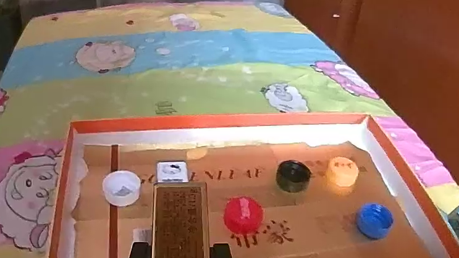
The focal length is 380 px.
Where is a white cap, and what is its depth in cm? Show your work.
Pixel: (122, 186)
Endpoints: (102, 189), (140, 189)
Apparent size = 140 - 102 = 38 px
Real size ~ 3.1 cm
Distance = focal length * real size / apparent size = 380 * 3.1 / 38 = 31.0 cm
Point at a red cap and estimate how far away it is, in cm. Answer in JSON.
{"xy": [243, 214], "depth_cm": 28.2}
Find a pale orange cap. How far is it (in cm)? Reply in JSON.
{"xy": [343, 171], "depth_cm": 32.7}
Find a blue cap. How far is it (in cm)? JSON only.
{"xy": [375, 220], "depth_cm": 28.0}
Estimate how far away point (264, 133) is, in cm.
36.6
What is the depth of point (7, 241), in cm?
27.1
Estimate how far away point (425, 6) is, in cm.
51.2
